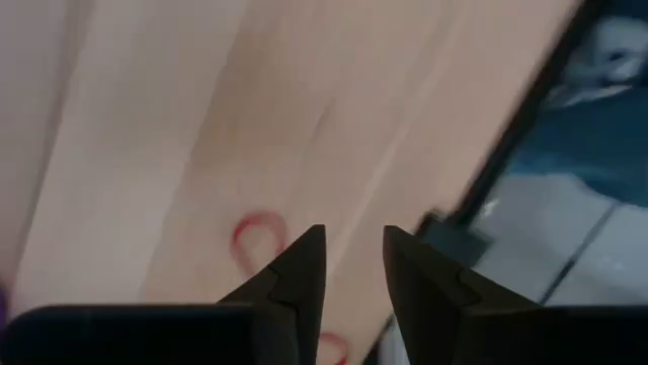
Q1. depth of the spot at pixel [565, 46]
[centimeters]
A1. The spot at pixel [565, 46] sits about 17.3 cm away.

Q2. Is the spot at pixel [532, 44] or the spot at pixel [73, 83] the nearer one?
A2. The spot at pixel [73, 83] is in front.

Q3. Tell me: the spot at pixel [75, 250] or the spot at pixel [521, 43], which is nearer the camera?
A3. The closer one is the spot at pixel [75, 250].

